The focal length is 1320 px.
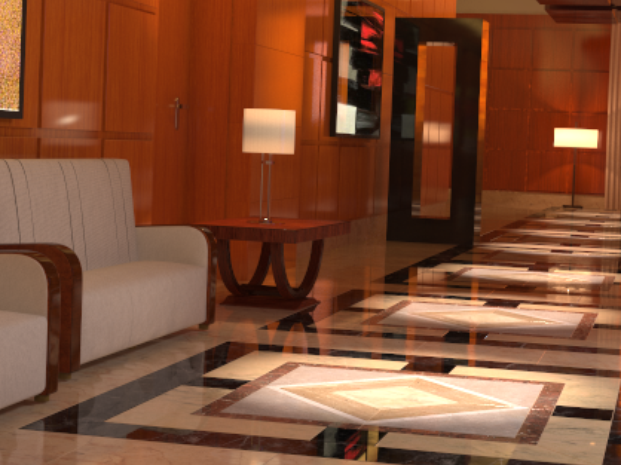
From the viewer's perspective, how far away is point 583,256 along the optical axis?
1354 cm

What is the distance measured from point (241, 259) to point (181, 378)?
4.13 metres

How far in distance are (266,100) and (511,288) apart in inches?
94.5

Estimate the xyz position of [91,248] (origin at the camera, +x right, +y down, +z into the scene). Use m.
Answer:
(-1.11, 0.08, 6.79)

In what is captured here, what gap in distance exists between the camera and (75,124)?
738 cm

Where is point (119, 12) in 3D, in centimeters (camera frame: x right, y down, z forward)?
(-113, -131, 786)

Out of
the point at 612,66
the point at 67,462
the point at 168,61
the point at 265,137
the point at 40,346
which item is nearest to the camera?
the point at 67,462

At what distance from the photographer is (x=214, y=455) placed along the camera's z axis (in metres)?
4.52

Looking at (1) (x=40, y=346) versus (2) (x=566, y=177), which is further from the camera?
(2) (x=566, y=177)

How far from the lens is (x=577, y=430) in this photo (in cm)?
509

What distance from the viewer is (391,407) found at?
5416mm

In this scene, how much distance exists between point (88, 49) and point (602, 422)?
375cm

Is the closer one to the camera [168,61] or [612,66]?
[168,61]

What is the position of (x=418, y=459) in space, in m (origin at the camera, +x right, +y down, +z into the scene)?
(0.37, 0.78, 4.54)

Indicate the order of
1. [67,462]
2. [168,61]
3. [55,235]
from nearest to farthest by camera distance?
[67,462], [55,235], [168,61]

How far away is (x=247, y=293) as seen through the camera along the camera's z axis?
872 centimetres

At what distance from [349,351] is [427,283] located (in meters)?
3.59

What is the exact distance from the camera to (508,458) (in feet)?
15.1

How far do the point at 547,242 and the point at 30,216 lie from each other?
9.98m

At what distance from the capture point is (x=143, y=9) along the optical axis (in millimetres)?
8256

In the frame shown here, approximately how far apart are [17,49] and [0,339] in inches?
86.1

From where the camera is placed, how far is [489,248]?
14.1 metres
